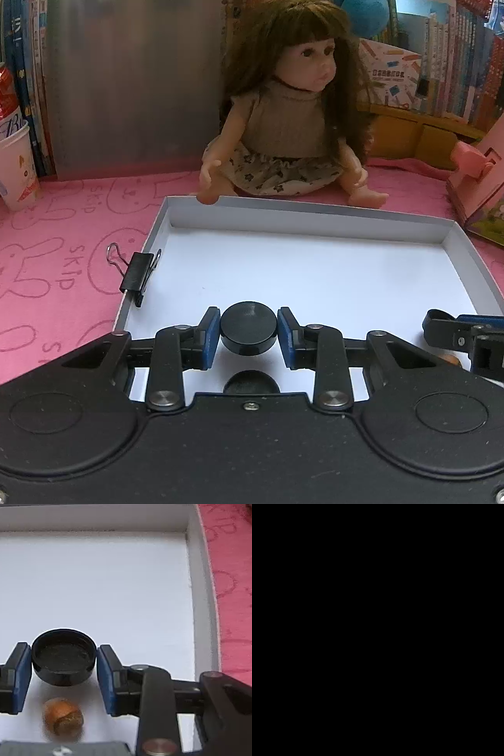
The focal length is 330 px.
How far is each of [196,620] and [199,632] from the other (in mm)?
14

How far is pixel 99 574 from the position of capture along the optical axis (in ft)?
0.74

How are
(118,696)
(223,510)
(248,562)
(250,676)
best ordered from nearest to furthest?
1. (118,696)
2. (250,676)
3. (248,562)
4. (223,510)

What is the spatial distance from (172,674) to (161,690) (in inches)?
4.02

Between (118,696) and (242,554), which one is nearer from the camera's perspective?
(118,696)

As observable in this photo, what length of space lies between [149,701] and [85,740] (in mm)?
100

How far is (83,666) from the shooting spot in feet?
0.50

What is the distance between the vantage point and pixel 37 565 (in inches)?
9.17

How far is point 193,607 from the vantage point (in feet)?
0.69

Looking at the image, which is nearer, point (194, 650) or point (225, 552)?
point (194, 650)

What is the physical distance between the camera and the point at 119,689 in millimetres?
105

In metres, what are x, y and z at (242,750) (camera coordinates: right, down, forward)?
(0.024, 0.024, 0.061)

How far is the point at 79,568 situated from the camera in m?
0.23

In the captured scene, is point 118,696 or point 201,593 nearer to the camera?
point 118,696

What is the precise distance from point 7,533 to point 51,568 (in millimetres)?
58

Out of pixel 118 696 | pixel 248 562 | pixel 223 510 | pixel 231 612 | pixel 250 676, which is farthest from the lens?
pixel 223 510

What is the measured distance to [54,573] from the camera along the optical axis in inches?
8.99

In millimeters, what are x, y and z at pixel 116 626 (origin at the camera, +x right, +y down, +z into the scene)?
(-6, -2, 207)

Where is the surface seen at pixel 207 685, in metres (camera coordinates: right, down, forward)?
(0.023, 0.016, 0.093)

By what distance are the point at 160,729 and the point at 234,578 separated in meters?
0.18

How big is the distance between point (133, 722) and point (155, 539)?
134mm

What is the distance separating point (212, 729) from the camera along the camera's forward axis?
7.9 centimetres

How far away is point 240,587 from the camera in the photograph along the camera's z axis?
0.22 metres
